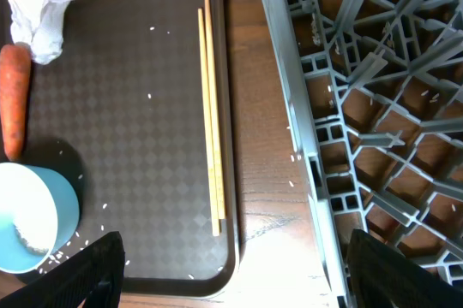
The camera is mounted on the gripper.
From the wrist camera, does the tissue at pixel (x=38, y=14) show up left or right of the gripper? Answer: Left
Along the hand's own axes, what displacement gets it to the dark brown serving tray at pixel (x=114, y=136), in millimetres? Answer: Left: 144 millimetres / down: 44 millimetres / forward: 224 millimetres
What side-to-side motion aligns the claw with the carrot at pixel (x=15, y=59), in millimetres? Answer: Left: 258 millimetres
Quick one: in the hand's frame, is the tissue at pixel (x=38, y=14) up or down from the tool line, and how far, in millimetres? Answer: Up: 85 millimetres
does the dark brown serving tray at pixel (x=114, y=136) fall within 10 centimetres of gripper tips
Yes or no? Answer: No
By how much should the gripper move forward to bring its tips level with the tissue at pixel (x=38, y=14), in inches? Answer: About 11.0 inches
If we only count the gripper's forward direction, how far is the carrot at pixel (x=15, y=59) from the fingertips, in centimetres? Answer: About 25.8 centimetres
